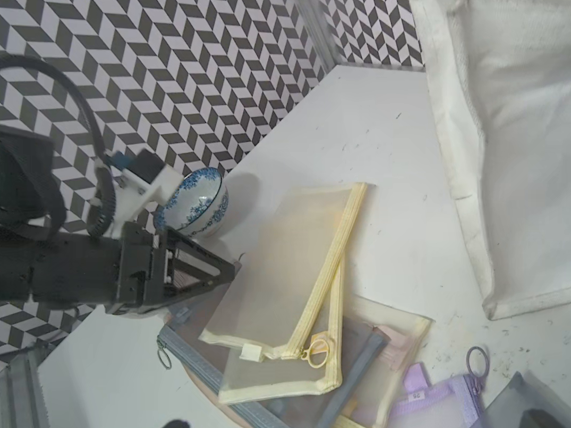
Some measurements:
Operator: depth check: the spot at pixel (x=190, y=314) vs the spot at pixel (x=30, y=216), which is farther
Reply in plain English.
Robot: The spot at pixel (x=190, y=314).
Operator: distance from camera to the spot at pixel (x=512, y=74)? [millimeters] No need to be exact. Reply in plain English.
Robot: Roughly 168 millimetres.
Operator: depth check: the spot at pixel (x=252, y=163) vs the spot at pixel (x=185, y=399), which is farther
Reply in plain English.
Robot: The spot at pixel (x=252, y=163) is more distant.
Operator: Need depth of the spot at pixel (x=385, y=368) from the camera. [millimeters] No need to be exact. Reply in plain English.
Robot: Estimated at 292 millimetres.
